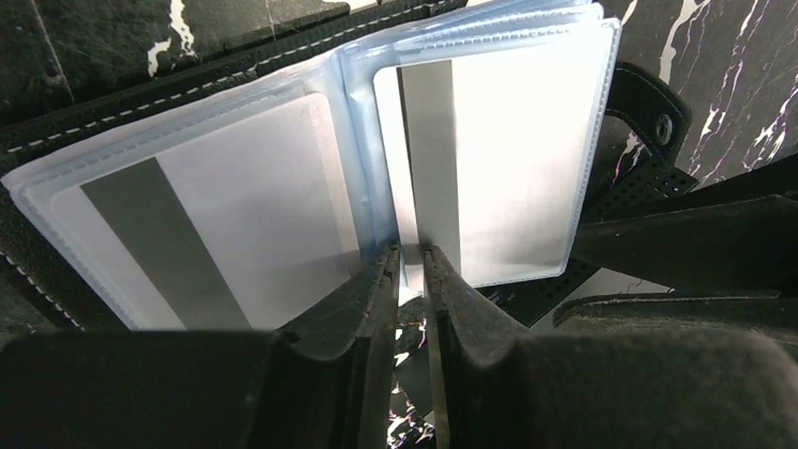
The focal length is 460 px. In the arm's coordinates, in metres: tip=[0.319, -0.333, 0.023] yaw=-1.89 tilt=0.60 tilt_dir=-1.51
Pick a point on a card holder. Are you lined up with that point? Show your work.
Card holder: at (26, 257)
Where the gripper would land if it went straight down: (408, 251)
Offset right in the image ≈ -0.088 m
Offset up in the image ≈ 0.038 m
Image right, in the arm's axes = (cos(yaw), sin(yaw)) = (cos(-1.89), sin(-1.89)) = (-0.314, -0.949)
Image up, in the arm's axes = (-sin(yaw), cos(yaw)) = (0.949, -0.314)
Move = offset right × image right + offset up × image up = -0.088 × (-0.314, -0.949) + 0.038 × (0.949, -0.314) = (0.064, 0.072) m
Goal = tip + move = (0.319, -0.333) + (0.064, 0.072) = (0.383, -0.261) m
Length of the move = √(0.064² + 0.072²) = 0.096 m
Lined up (within 0.02 m)? 0.096 ≥ 0.02, so no
